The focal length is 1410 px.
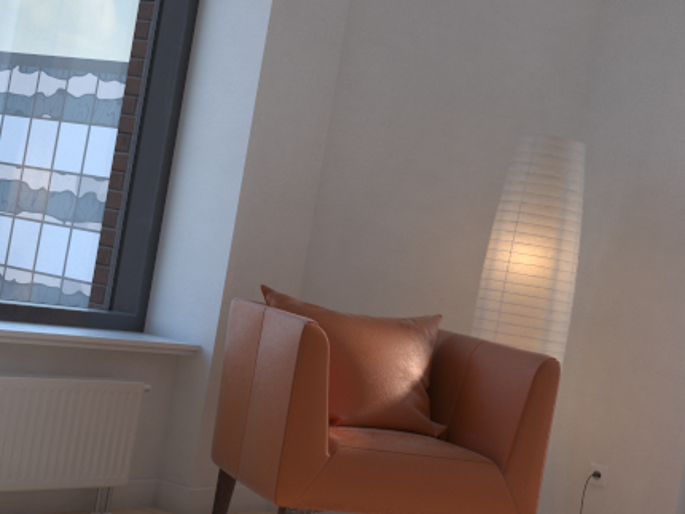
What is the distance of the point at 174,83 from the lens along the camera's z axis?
5.18m

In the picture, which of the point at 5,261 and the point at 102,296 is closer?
the point at 5,261

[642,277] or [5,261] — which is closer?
[5,261]

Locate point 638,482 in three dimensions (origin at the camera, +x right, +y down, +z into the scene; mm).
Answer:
(1112, 851, 5262)

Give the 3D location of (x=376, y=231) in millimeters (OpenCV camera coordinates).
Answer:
(132, -97, 5428)

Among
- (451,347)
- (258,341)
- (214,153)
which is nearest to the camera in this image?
(258,341)

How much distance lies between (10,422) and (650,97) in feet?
8.79

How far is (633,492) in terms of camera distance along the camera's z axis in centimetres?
527

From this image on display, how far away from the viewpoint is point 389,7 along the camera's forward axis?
5418mm

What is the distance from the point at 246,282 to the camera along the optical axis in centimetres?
511

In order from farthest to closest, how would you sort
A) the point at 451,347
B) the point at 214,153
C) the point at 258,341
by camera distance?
the point at 214,153
the point at 451,347
the point at 258,341

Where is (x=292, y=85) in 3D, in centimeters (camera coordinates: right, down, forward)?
(-18, -63, 518)

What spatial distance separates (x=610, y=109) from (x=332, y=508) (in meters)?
2.21

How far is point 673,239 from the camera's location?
17.3 feet

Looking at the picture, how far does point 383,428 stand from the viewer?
4.40 meters

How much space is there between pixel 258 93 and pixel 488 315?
1.14 meters

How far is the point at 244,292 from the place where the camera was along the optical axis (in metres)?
5.11

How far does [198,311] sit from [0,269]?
2.33 feet

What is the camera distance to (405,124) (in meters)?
5.44

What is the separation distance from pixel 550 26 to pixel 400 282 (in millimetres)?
1164

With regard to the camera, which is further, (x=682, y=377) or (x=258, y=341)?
(x=682, y=377)

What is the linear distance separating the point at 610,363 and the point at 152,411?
175 cm

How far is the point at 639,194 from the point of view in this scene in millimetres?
5384
